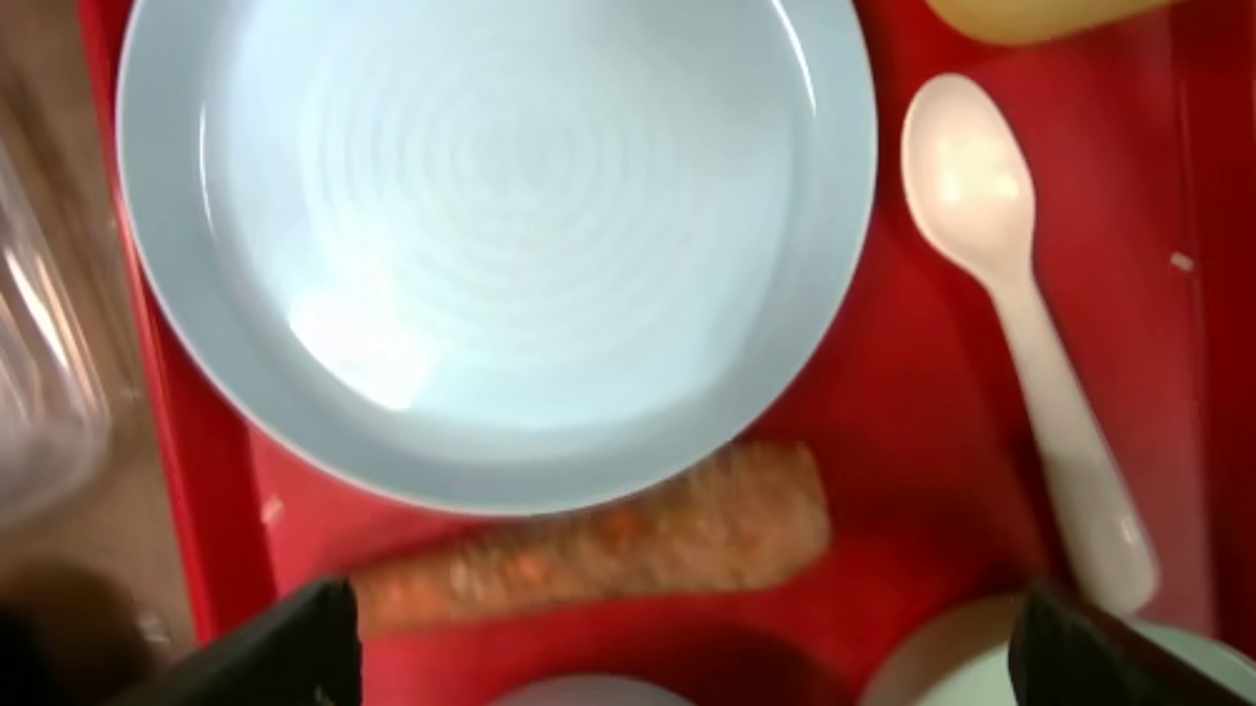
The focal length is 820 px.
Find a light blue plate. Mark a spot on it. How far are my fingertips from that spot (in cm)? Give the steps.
Where the fingertips would meet: pixel (686, 621), depth ≈ 9.5 cm
Light blue plate: pixel (499, 91), depth ≈ 21.5 cm
Forward = object depth − fingertip depth = 21.5 − 9.5 = 12.0 cm
Right of the fingertips ≈ -5.1 cm
Down from the fingertips ≈ -9.8 cm
Total distance = √(forward² + right² + down²) = √(12.0² + (-5.1)² + (-9.8)²) = 16.3 cm
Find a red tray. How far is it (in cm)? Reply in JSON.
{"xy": [1137, 103], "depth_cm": 22.4}
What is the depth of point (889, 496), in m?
0.230
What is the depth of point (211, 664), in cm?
7.0
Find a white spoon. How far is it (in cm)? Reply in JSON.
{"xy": [967, 171], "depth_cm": 21.6}
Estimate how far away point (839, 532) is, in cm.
23.0
